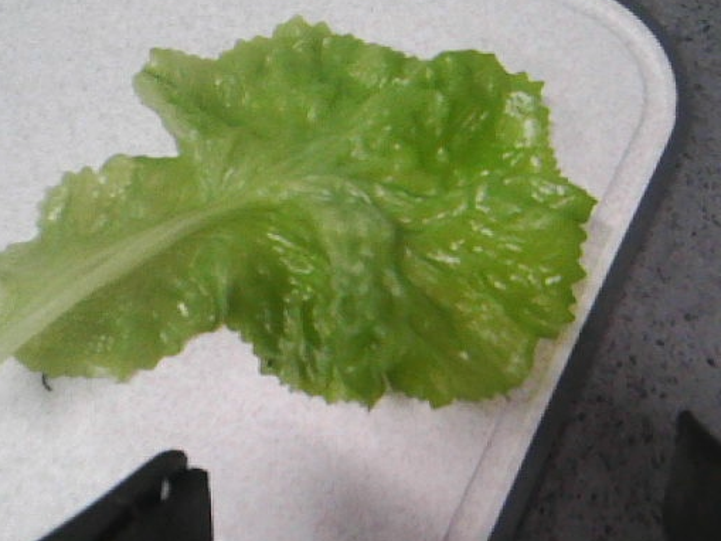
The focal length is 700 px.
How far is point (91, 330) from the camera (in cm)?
17.3
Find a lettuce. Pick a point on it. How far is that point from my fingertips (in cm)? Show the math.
Where the fingertips would meet: pixel (440, 496), depth ≈ 11.7 cm
Lettuce: pixel (364, 208), depth ≈ 17.3 cm
Forward = object depth − fingertip depth = 17.3 − 11.7 = 5.6 cm
Right of the fingertips ≈ -1.7 cm
Down from the fingertips ≈ -5.6 cm
Distance = √(forward² + right² + down²) = √(5.6² + (-1.7)² + (-5.6)²) = 8.1 cm
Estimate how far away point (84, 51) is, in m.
0.206
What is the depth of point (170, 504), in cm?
10.0
